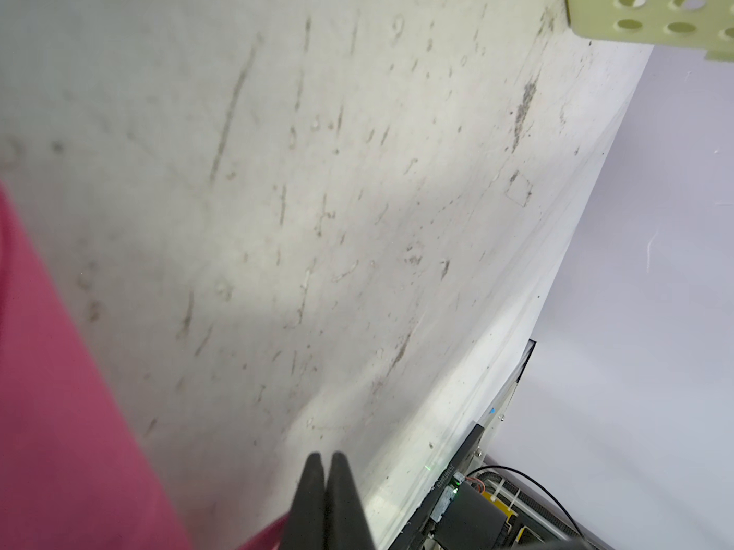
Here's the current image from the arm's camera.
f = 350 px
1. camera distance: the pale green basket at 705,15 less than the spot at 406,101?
no
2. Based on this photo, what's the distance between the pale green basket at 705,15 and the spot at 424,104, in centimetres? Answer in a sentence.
The pale green basket at 705,15 and the spot at 424,104 sit about 10.4 cm from each other.
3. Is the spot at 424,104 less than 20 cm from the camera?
yes
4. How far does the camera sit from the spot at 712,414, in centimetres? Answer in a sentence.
The distance between the lens and the spot at 712,414 is 51.0 cm.
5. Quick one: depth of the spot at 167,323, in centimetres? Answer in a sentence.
From where the picture was taken, the spot at 167,323 is about 5.8 cm away.
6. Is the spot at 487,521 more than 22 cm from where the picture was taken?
yes
